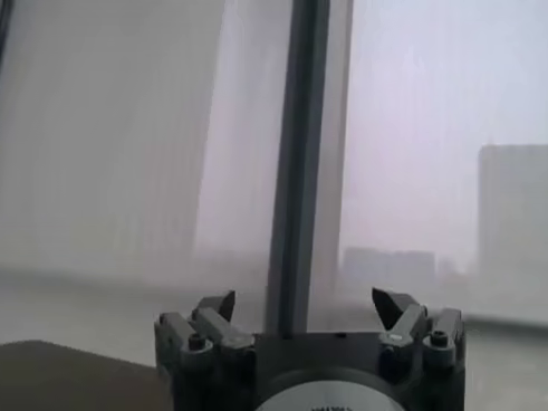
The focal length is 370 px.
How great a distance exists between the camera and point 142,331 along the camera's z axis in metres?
0.964

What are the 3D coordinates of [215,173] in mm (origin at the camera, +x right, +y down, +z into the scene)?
(-153, -84, 987)

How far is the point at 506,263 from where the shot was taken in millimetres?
728

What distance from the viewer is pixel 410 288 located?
0.782m

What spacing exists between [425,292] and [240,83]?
69.9cm

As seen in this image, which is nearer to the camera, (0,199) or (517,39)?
(517,39)

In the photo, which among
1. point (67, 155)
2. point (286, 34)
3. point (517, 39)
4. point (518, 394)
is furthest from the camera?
point (67, 155)

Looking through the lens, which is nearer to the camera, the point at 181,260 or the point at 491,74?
the point at 491,74

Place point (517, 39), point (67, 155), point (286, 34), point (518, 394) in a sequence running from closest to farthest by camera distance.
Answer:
point (518, 394)
point (517, 39)
point (286, 34)
point (67, 155)

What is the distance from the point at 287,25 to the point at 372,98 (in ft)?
1.016

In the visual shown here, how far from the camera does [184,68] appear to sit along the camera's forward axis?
1071mm

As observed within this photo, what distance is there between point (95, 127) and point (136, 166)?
0.215m

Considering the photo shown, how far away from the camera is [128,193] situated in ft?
3.513

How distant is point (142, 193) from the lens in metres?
1.056

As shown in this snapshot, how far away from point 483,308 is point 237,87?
2.605 ft

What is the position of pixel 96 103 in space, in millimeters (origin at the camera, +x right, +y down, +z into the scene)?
(-554, -319, 1171)

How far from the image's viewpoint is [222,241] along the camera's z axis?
37.31 inches

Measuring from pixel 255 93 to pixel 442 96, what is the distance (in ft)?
1.522

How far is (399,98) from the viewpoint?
867 millimetres

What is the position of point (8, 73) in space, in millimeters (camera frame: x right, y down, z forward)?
(-949, -472, 1349)

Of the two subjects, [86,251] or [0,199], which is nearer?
[86,251]

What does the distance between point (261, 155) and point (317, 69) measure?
25.5cm

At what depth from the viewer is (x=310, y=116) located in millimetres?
903
